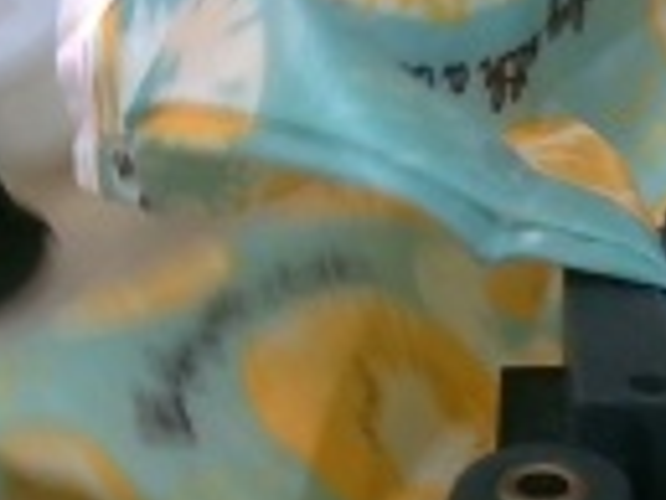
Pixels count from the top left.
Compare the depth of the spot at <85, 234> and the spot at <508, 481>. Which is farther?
That would be the spot at <85, 234>.
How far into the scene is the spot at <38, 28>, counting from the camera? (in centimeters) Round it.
Roughly 37 cm.
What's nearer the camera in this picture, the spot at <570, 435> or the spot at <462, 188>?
The spot at <570, 435>, by the look of it.
